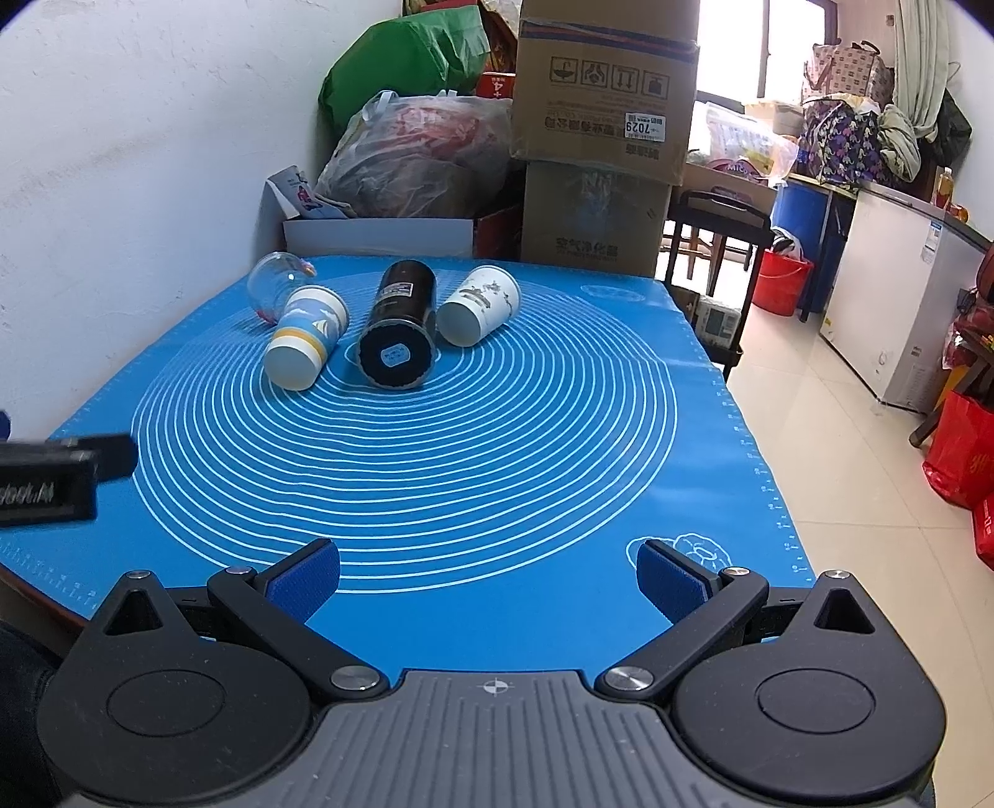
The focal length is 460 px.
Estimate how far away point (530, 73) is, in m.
0.511
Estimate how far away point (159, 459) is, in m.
0.303
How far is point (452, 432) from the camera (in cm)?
35.4
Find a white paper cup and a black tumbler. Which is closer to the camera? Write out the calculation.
White paper cup: at (484, 301), depth: about 44.4 cm
Black tumbler: at (398, 335), depth: about 36.9 cm
Depths: 36.9 < 44.4
Closer: black tumbler
